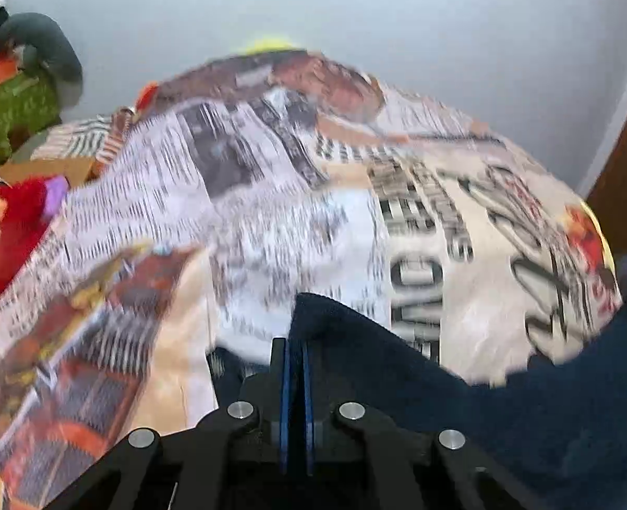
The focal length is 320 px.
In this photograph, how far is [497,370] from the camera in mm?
211

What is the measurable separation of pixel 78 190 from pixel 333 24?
3.824ft

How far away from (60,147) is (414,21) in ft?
4.326

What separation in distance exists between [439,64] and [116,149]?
1302 millimetres

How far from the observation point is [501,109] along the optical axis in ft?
4.313

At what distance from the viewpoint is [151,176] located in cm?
32.8

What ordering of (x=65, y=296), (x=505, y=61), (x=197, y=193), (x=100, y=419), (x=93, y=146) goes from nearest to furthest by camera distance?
(x=100, y=419) < (x=65, y=296) < (x=197, y=193) < (x=93, y=146) < (x=505, y=61)

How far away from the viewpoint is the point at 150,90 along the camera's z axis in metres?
0.436

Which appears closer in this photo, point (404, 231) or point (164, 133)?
point (404, 231)

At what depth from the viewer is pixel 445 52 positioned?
3.662 ft

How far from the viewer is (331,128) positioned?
0.437 meters

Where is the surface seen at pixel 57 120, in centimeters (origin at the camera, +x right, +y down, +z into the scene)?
(-117.2, -64.2, 103.2)

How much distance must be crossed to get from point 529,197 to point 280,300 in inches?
14.20

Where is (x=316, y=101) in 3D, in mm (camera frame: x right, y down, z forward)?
(7, -236, 453)

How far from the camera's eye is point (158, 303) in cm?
21.7

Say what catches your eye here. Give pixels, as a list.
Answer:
- navy garment (557, 425)

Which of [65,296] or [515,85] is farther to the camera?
[515,85]

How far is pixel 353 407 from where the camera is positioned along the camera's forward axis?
0.077 m
